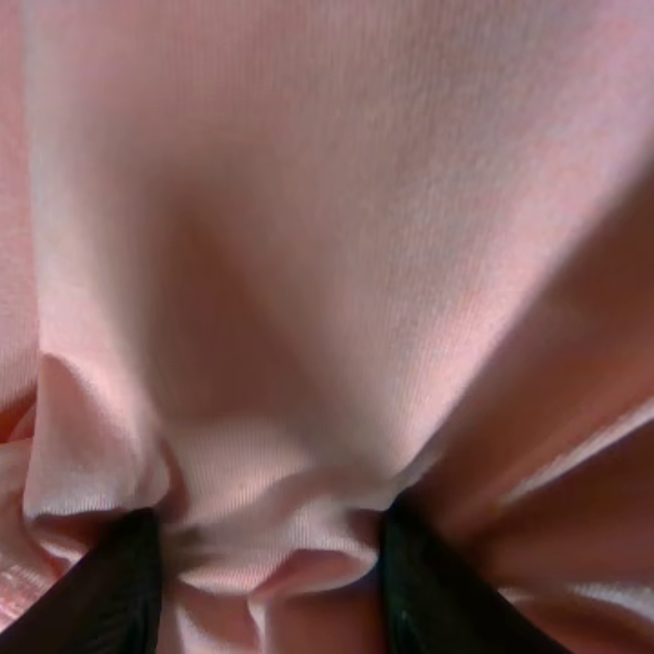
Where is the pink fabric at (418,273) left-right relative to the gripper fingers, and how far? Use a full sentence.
Relative to the jaws, the side-to-side position of the pink fabric at (418,273) is 0.7 inches to the right.
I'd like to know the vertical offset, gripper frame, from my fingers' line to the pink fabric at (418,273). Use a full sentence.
The TCP, moving up or down in the tool frame to center on the pink fabric at (418,273), needs to go 1.8 inches up.
